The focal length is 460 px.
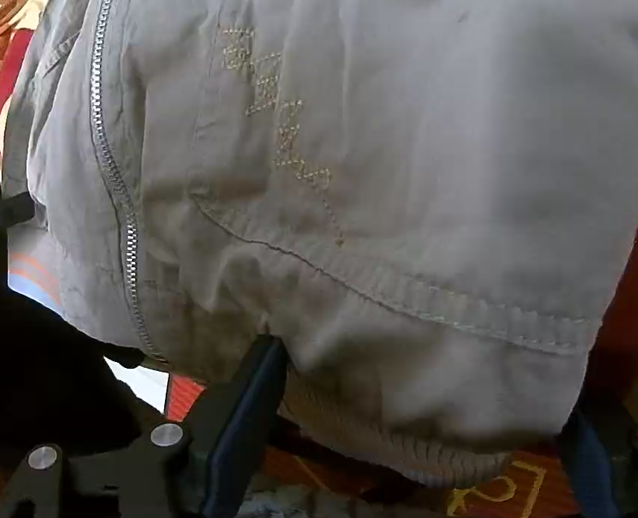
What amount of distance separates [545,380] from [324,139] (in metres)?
0.077

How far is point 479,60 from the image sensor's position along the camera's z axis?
0.084m

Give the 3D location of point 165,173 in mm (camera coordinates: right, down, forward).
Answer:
(-53, -28, 149)

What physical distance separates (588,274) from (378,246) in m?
0.047

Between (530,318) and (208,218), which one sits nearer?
(530,318)

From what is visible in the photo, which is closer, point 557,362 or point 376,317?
point 557,362

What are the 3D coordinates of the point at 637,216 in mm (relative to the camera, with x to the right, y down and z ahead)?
(59, -7, 70)

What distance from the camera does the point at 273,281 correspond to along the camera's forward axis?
123 mm

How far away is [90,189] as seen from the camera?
0.183 m

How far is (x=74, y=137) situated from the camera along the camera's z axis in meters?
0.183

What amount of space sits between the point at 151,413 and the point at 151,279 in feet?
0.780

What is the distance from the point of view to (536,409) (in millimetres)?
83

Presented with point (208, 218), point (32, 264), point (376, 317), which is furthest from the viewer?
point (32, 264)

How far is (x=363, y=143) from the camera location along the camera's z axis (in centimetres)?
10.6

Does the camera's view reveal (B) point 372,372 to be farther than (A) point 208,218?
No

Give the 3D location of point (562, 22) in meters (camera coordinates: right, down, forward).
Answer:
(0.046, -0.046, 0.071)

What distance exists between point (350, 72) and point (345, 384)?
0.256 feet

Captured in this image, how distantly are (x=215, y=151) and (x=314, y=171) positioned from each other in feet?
0.124

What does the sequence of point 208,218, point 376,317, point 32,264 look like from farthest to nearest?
point 32,264
point 208,218
point 376,317

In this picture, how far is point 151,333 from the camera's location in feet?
0.609

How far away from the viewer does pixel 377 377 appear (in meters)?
0.105

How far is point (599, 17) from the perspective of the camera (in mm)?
66
